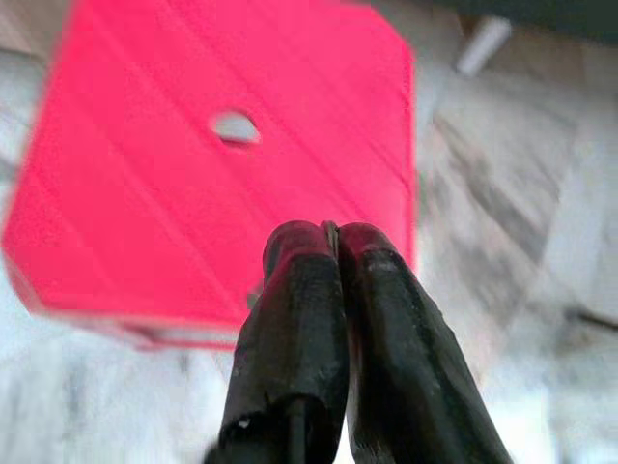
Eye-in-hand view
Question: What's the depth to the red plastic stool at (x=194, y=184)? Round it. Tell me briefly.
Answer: Depth: 0.25 meters.

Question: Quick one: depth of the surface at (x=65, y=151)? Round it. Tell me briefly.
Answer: Somewhere near 0.25 meters.

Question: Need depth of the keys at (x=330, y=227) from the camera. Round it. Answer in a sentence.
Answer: It's about 0.09 meters away.

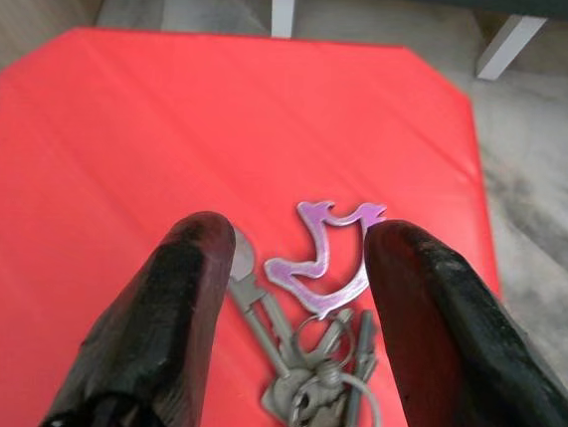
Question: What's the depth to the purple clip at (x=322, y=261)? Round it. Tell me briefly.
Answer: Depth: 0.17 meters.

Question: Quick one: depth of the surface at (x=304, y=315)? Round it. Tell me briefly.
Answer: Somewhere near 0.17 meters.

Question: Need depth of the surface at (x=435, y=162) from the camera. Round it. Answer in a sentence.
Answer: It's about 0.20 meters away.

